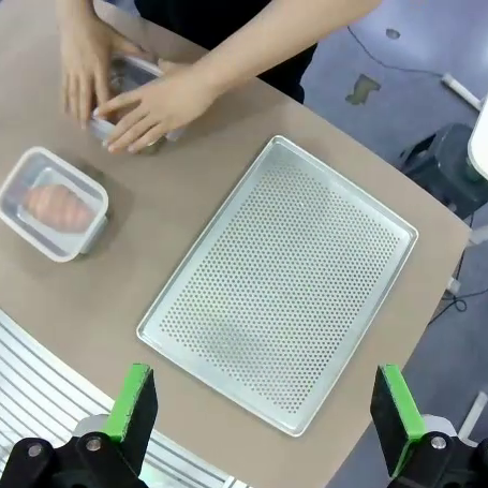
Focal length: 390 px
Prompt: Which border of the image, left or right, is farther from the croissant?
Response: Right

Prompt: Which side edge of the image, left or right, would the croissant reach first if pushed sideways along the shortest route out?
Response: Left

